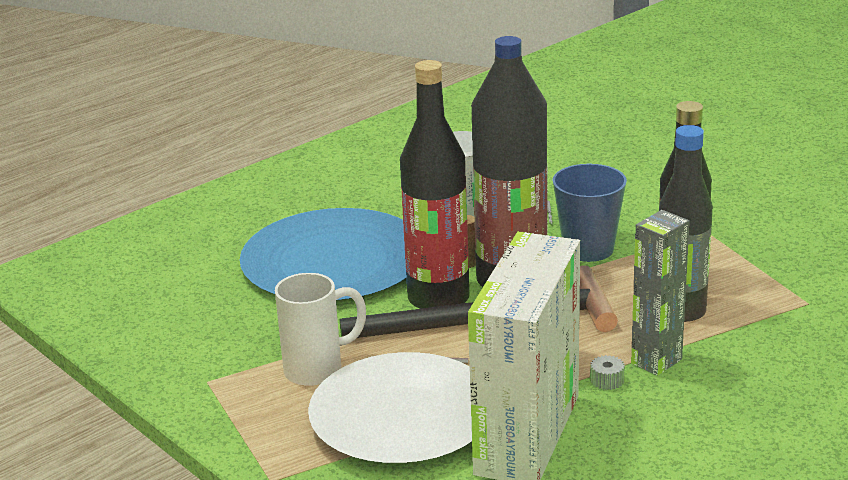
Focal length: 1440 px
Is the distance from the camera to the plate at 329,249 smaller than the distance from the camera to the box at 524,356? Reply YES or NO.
NO
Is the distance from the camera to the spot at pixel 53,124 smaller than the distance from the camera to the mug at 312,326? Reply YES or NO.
NO
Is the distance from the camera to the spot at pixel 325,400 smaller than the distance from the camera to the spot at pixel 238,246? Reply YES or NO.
YES
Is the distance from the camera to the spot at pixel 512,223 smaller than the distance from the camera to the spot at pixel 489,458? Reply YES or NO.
NO
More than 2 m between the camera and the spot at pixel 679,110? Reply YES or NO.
NO
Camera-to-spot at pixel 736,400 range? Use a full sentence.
In this image, the depth of the spot at pixel 736,400 is roughly 1.55 m.
